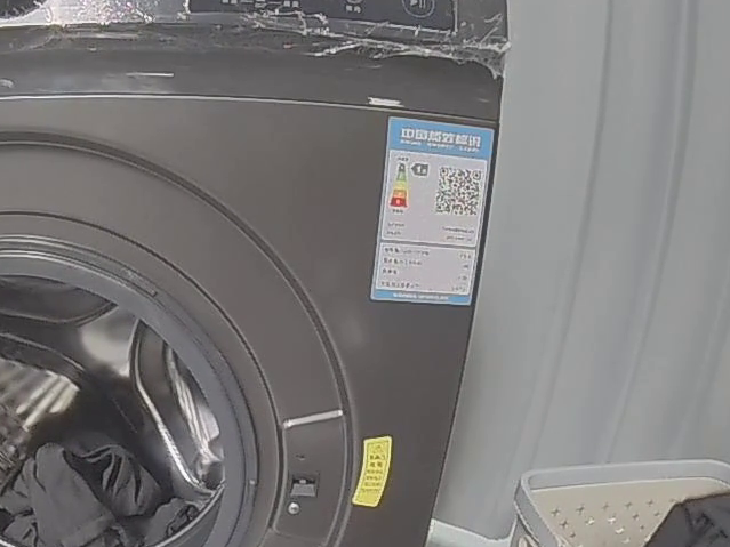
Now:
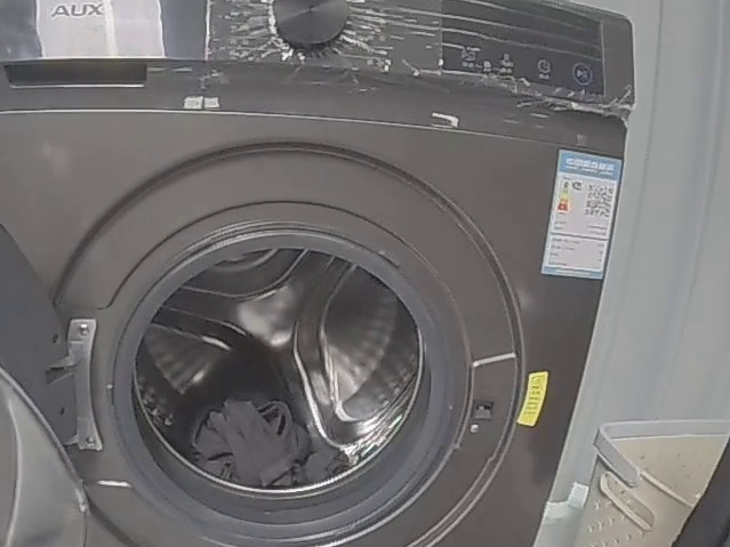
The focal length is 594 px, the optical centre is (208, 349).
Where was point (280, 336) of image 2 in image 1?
[126, 366]
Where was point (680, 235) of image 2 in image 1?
[640, 237]
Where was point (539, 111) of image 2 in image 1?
[352, 61]
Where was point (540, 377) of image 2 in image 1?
[381, 443]
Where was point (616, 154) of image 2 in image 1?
[483, 121]
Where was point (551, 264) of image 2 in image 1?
[385, 285]
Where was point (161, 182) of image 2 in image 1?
out of view
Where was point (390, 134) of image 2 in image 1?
[125, 112]
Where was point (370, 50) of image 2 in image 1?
out of view
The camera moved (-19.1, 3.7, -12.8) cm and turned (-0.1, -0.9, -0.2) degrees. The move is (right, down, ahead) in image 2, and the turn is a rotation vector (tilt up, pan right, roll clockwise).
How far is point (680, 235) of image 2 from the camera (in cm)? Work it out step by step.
Match in image 1: (640, 237)
Lens distortion: too large to triangulate
Estimated depth: about 98.4 cm
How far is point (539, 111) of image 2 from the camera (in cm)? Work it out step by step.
Match in image 1: (352, 61)
Lens distortion: too large to triangulate
Estimated depth: about 44.2 cm
